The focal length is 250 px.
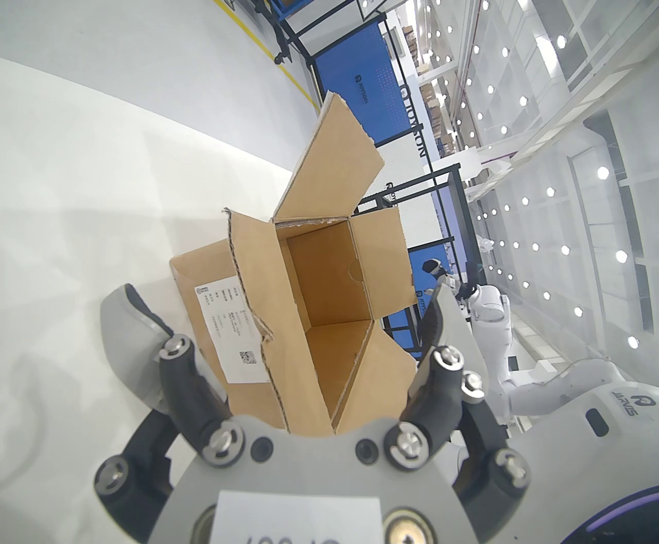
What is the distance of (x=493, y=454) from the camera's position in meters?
0.065

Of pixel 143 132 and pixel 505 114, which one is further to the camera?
pixel 505 114

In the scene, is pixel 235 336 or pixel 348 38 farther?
pixel 348 38

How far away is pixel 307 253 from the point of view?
1.827 ft

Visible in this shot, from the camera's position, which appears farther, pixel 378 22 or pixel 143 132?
pixel 378 22

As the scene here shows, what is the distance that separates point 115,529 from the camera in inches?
7.56

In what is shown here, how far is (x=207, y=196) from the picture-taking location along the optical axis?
386 millimetres

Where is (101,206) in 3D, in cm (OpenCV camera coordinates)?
(-22.5, -7.4, 24.9)

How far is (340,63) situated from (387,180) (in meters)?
1.656

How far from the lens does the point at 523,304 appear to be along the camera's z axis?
538.4 centimetres

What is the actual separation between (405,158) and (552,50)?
3.010 m

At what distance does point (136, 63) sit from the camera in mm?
1011

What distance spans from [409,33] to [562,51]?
92.83 inches

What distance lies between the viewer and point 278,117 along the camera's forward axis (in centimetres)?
215.9

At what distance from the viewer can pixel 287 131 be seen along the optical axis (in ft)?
7.375

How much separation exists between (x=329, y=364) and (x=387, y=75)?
362.7cm

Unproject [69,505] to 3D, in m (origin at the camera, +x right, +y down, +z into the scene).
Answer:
(-0.200, 0.186, 0.170)
